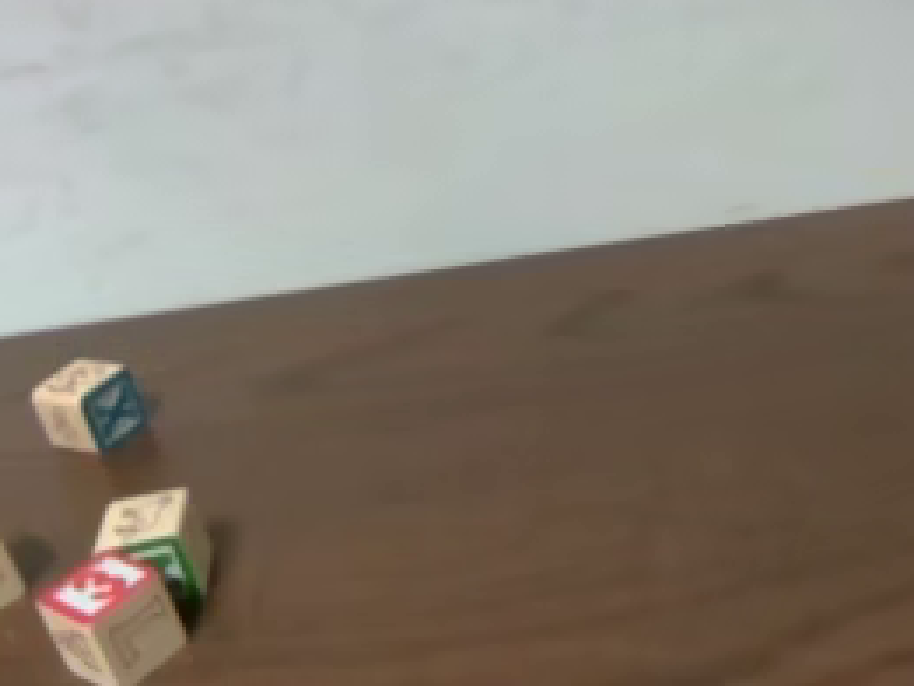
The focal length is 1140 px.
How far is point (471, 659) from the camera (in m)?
0.355
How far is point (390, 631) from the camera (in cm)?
37.1
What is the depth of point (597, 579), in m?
0.380
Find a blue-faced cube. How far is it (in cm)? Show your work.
Location: (89, 404)
Edges: (44, 429), (134, 384)
Size in the image = √((134 − 44)² + (429 − 384)²) = 101 px
True size ≈ 4.3 cm
Depth = focal length × true size / size in the image = 1140 × 4.3 / 101 = 48.5 cm
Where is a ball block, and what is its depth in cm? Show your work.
Location: (110, 614)
Edges: (81, 569), (150, 675)
Size in the image = √((150 − 81)² + (675 − 569)²) = 126 px
True size ≈ 4.0 cm
Depth = focal length × true size / size in the image = 1140 × 4.0 / 126 = 36.2 cm
